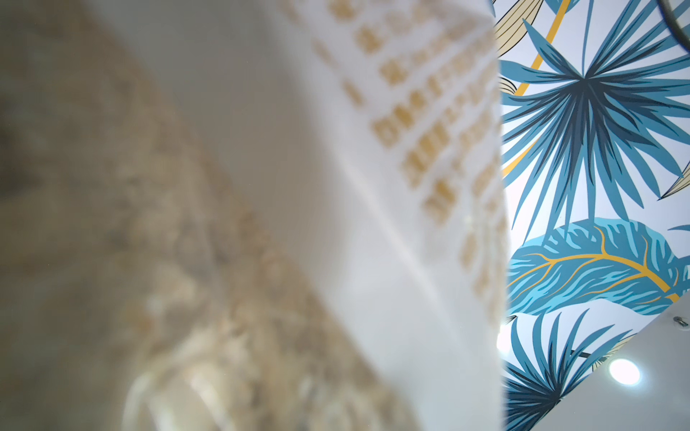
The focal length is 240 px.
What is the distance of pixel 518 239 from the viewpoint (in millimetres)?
545

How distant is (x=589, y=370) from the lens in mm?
604

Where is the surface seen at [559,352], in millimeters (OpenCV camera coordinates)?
(547, 323, 599)

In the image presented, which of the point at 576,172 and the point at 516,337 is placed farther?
the point at 516,337

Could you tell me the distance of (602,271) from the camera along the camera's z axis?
542mm

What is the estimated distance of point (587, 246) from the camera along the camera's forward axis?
0.532 metres

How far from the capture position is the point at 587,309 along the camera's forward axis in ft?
1.857

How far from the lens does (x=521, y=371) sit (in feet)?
2.044

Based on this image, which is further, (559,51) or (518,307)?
(518,307)

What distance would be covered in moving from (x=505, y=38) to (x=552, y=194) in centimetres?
31.4

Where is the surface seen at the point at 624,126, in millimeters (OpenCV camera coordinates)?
(562, -158, 476)

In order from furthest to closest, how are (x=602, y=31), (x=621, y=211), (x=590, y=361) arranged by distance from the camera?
(x=590, y=361) > (x=621, y=211) > (x=602, y=31)

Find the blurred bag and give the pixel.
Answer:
(261, 223)

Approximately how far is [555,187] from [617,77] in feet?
0.688

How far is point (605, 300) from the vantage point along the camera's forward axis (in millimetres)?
557

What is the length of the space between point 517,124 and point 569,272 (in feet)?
1.111

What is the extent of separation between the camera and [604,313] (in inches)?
22.23

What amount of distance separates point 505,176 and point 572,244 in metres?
0.212
